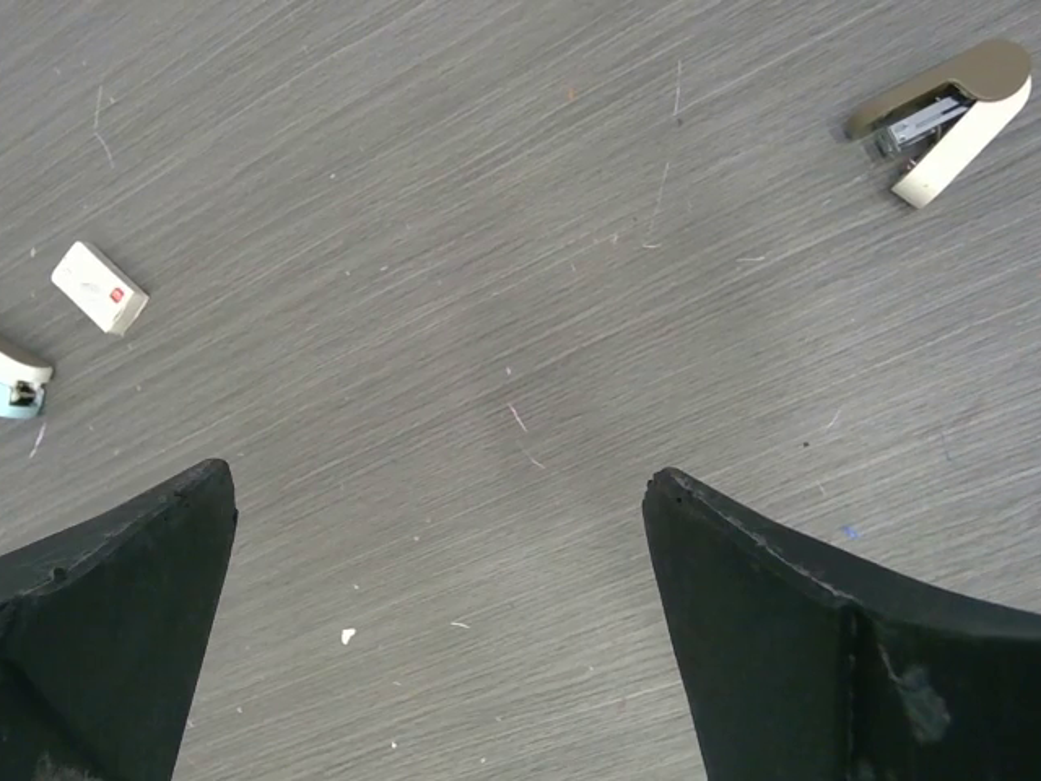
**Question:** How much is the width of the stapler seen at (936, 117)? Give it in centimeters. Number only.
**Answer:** 4.2

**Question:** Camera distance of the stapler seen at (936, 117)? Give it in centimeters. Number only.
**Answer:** 30.9

